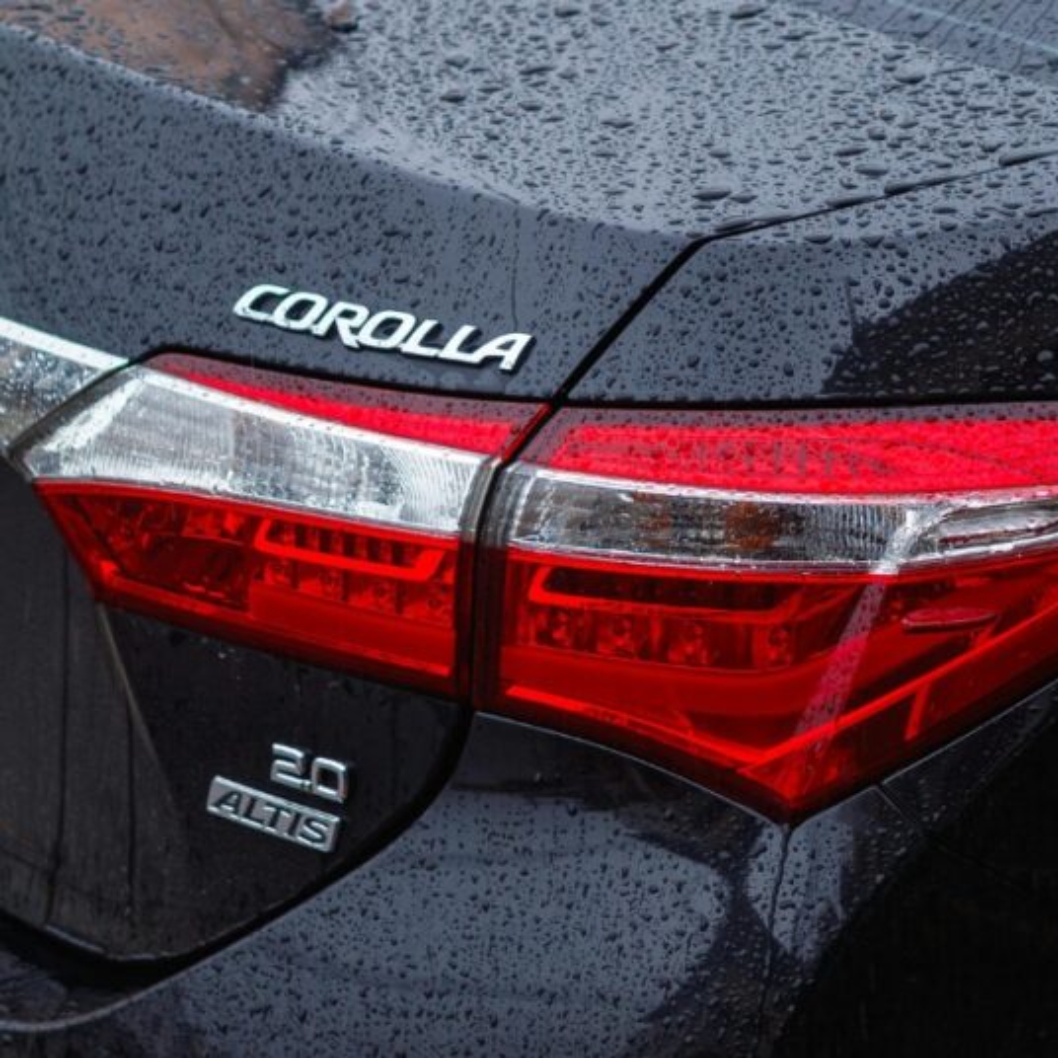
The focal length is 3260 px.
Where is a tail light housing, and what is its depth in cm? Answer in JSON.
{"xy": [666, 549], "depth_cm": 149.3}
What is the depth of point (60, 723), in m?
1.683
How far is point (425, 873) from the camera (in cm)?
154.6
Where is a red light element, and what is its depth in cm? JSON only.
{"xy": [869, 630], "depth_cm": 150.5}
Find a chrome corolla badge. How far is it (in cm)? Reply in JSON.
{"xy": [376, 328], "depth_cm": 152.7}
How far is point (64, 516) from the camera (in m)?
1.605
